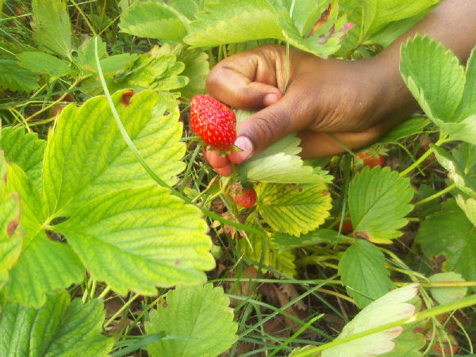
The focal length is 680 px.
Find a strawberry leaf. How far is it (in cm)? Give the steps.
Position in the image: (140, 239)
Opposite edges: (53, 227), (210, 254)
Apparent size = sqrt((210 - 53)^2 + (254 - 227)^2) = 159 px
True size ≈ 7.5 cm
Depth = focal length * true size / apparent size = 680 * 7.5 / 159 = 32.1 cm
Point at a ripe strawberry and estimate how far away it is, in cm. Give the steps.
Position in the image: (213, 122)
Opposite edges: (194, 96), (231, 148)
Apparent size = sqrt((231 - 194)^2 + (148 - 96)^2) = 64 px
True size ≈ 3.9 cm
Depth = focal length * true size / apparent size = 680 * 3.9 / 64 = 41.4 cm
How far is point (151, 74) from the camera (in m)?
0.554
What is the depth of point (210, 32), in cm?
44.7
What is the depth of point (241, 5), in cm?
46.2
